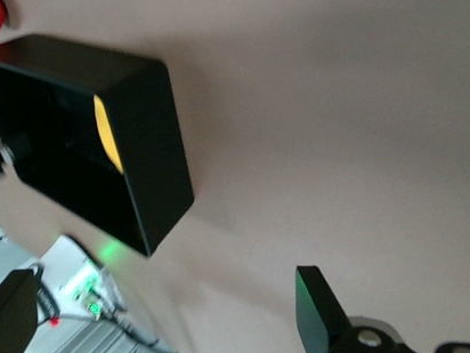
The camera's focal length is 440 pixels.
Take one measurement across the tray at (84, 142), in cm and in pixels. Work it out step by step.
Physical size ≈ 31.8 cm
Edges: (54, 38), (150, 254)
Apparent size = √((150 − 54)² + (254 − 38)²) = 236 px
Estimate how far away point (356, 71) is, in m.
0.356
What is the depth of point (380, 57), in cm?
33.7
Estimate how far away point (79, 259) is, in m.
1.001
